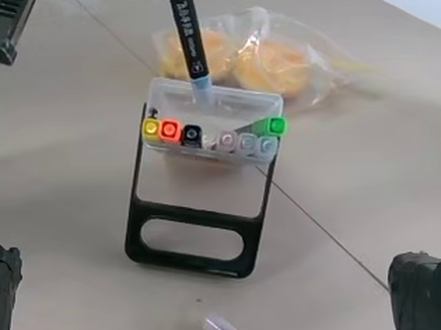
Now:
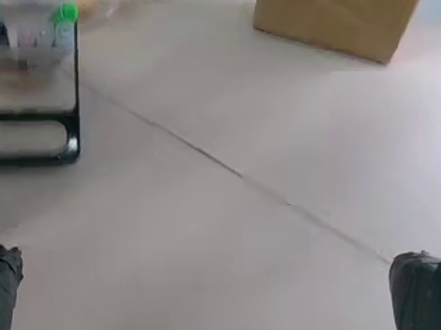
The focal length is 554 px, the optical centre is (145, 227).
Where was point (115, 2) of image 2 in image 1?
[324, 91]
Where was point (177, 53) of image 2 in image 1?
[380, 163]
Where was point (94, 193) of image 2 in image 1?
[258, 317]
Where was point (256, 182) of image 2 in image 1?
out of view
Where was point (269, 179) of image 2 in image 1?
out of view
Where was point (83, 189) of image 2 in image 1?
[247, 309]
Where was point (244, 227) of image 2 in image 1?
out of view
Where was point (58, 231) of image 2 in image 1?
out of view
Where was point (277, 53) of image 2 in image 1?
out of view
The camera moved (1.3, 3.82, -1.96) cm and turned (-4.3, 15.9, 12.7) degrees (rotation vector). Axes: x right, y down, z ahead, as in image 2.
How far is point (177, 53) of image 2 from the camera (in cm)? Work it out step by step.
In image 1: (380, 163)
Lens distortion: small
Corrected for the turn = (380, 163) rotated by (4.3, -15.9, -12.7) degrees = (194, 95)
Shift in y = 95 − 53 = 42 px
Pixels from centre = 95 − 227 = -132 px
Depth = (focal length × move down − pixels from centre × move ahead) ÷ shift = (554 × 3.82 − (-132) × (-1.96)) ÷ 42 = (2116.28 − 258.72) ÷ 42 = 1857.56 ÷ 42 = 44.2 cm
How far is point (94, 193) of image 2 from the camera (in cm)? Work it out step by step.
In image 1: (258, 317)
Lens distortion: small
Corrected for the turn = (258, 317) rotated by (4.3, -15.9, -12.7) degrees = (115, 264)
Shift in y = 264 − 193 = 71 px
Pixels from centre = 264 − 227 = 37 px
Depth = (focal length × move down − pixels from centre × move ahead) ÷ shift = (554 × 3.82 − 37 × (-1.96)) ÷ 71 = (2116.28 − (-72.52)) ÷ 71 = 2188.8 ÷ 71 = 30.8 cm
